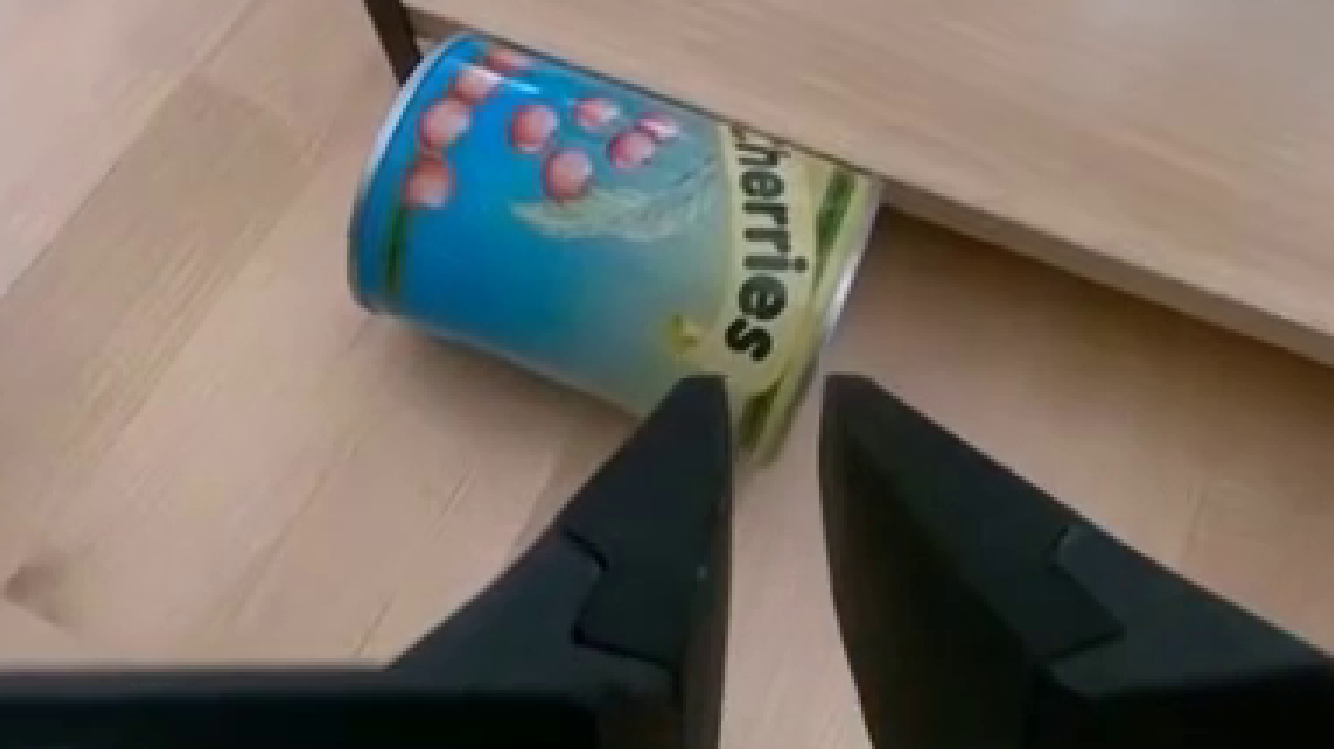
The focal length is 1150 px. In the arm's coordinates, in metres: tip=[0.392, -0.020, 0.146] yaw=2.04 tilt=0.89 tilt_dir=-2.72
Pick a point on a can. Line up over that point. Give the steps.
Can: pixel (596, 232)
Going straight down, the gripper lands at: (683, 708)
Error right in the image: about -0.021 m
Error up in the image: about 0.077 m
Image right, in the arm's axes = (cos(yaw), sin(yaw)) = (cos(2.04), sin(2.04)) = (-0.452, 0.892)
Image up, in the arm's axes = (-sin(yaw), cos(yaw)) = (-0.892, -0.452)
Move = error right * image right + error up * image up = -0.021 * (-0.452, 0.892) + 0.077 * (-0.892, -0.452) = (-0.059, -0.054) m
New position = tip + move = (0.392, -0.020) + (-0.059, -0.054) = (0.333, -0.074) m
Length of the move = sqrt((-0.059)^2 + (-0.054)^2) = 0.080 m
Lined up to begin with (within 0.02 m)? 0.080 >= 0.02, so no
